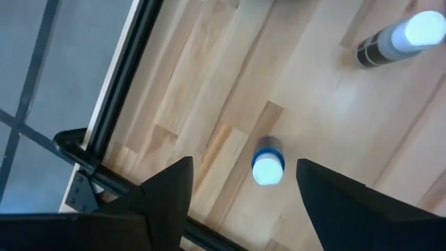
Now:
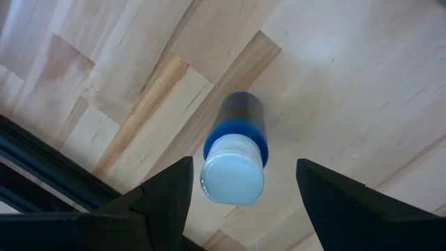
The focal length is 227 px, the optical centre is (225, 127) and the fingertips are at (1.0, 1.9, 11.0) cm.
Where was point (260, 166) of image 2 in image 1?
[281, 167]
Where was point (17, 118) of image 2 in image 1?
[132, 178]
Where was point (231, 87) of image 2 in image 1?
[258, 134]
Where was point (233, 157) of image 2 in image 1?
[266, 160]
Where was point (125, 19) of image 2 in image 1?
[195, 108]
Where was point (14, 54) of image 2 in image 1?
[133, 139]
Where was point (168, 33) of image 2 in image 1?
[218, 111]
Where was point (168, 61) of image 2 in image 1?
[220, 127]
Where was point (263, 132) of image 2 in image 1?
[281, 153]
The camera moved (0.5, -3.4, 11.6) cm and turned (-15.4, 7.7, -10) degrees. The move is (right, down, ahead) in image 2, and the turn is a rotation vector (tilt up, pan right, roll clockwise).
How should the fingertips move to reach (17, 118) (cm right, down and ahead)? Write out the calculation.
In image 1: (132, 178)
Lens distortion: small
With the camera's turn undone = (132, 178) rotated by (15.4, -7.7, 10) degrees = (93, 97)
Disparity in x = 93 - 17 = 76 px
Pixels from centre = 93 - 225 = -132 px
Depth = (focal length × move right - pixels from centre × move ahead) / disparity = (227 × 0.5 - (-132) × 11.6) / 76 = (113.5 - (-1531.2)) / 76 = 1644.7 / 76 = 21.6 cm
Right of the camera ≈ -20.1 cm
Down from the camera ≈ -0.9 cm
From the fingertips = (right, down, depth) - fingertips = (-20.1, -0.9, 21.6) - (1.0, 1.9, 11.0) = (-21.1, -2.8, 10.6) cm
If I closed now, would that point be between the fingertips? no
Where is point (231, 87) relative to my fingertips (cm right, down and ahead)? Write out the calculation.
In image 1: (258, 134)
Lens distortion: small, but there's too little parallax to triangulate reliably
Estimated depth ≈ 17.9 cm
Right of the camera = (x - centre x) × depth / focal length = (231 - 225) × 17.9 / 227 = 0.5 cm
Down from the camera = (y - centre y) × depth / focal length = (87 - 127) × 17.9 / 227 = -3.2 cm
From the fingertips = (right, down, depth) - fingertips = (0.5, -3.2, 17.9) - (1.0, 1.9, 11.0) = (-0.5, -5.1, 6.9) cm
If I closed now, would that point be between the fingertips? no
